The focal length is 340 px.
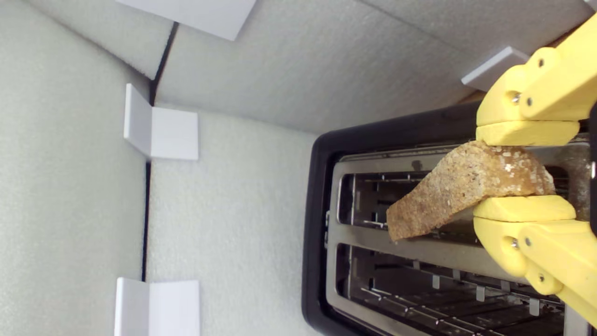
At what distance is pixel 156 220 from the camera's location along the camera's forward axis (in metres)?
0.406

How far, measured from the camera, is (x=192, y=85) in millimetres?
447

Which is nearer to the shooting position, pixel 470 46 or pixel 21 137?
pixel 21 137

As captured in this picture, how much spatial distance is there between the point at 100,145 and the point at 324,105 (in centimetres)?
31.2

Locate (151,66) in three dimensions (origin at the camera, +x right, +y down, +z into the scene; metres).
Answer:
(-0.161, -0.128, 0.411)

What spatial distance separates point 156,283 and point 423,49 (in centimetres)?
42.4

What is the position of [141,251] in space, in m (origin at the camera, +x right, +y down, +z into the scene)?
(-0.160, 0.084, 0.378)

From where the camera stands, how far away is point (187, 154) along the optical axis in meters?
0.450

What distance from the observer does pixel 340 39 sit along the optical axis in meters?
0.411

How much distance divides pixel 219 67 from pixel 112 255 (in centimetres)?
24.2

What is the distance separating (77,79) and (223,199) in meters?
0.209

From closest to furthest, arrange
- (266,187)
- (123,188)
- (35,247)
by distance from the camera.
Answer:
(35,247) → (123,188) → (266,187)

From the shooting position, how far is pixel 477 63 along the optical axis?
0.477 metres

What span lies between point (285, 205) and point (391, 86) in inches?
9.12

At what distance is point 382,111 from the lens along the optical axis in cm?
56.3

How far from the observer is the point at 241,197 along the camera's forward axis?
469 mm

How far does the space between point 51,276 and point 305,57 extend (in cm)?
34.4

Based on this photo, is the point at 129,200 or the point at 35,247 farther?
the point at 129,200

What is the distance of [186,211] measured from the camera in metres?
0.426

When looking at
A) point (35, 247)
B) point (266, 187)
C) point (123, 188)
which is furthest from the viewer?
point (266, 187)

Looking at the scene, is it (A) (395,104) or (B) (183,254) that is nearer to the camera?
(B) (183,254)

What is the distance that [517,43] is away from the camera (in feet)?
1.466

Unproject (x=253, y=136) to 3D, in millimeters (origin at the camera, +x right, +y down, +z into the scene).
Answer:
(-52, -57, 516)
